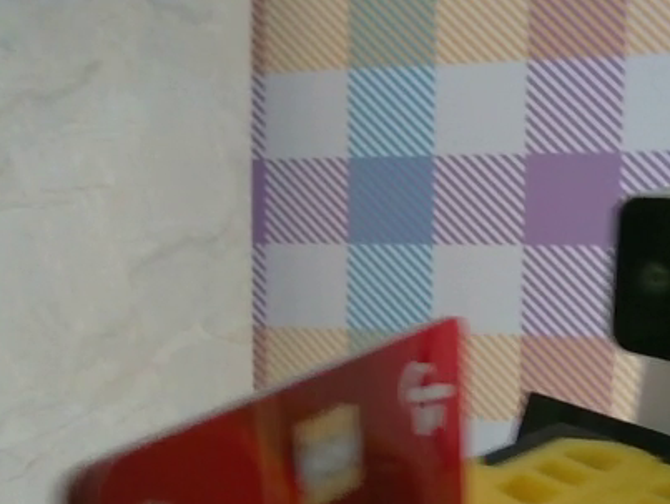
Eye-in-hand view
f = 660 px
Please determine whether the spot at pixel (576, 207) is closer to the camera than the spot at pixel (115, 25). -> No.
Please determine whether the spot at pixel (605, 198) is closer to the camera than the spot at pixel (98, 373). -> No.
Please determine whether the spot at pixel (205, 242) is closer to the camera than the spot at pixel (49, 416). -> No.
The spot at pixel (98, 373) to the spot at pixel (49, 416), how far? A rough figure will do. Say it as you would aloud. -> Two inches.
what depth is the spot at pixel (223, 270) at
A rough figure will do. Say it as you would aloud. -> Twenty-two inches.
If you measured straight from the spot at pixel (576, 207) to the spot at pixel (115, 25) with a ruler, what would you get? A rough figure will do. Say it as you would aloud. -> Seventeen inches.
